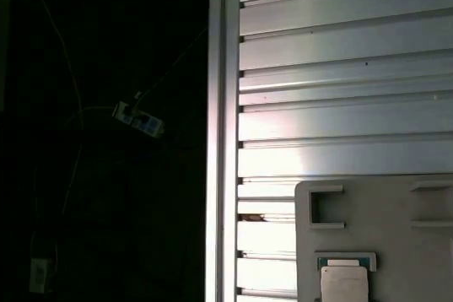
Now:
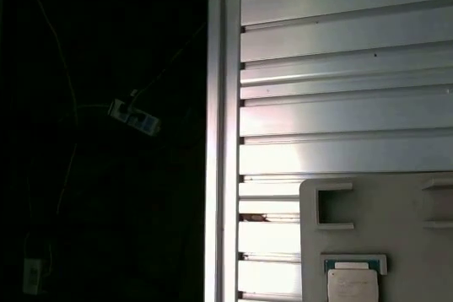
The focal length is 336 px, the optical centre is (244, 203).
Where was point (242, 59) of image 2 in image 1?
[241, 67]
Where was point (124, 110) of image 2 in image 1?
[128, 113]
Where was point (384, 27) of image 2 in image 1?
[375, 37]
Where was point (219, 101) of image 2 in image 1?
[219, 107]
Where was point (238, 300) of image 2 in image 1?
[237, 296]
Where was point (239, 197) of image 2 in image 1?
[238, 198]
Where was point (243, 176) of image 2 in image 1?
[242, 178]
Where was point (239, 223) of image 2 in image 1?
[238, 222]
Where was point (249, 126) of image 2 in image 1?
[247, 131]
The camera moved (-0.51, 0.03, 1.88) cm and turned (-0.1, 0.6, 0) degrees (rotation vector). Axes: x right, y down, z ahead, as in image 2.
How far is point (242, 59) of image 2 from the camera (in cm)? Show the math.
Match in image 1: (241, 67)
Lens distortion: small
Without the rotation = (241, 67) rotated by (0.1, -0.6, 0) degrees = (237, 66)
Parallax in y = 66 - 59 = 7 px, too small to triangulate
Depth by eye: about 34.9 cm
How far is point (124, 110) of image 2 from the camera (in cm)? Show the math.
Match in image 1: (128, 113)
Lens distortion: small
Without the rotation = (128, 113) rotated by (0.1, -0.6, 0) degrees = (124, 112)
Parallax in y = 112 - 110 = 2 px, too small to triangulate
Depth by eye: about 144.5 cm
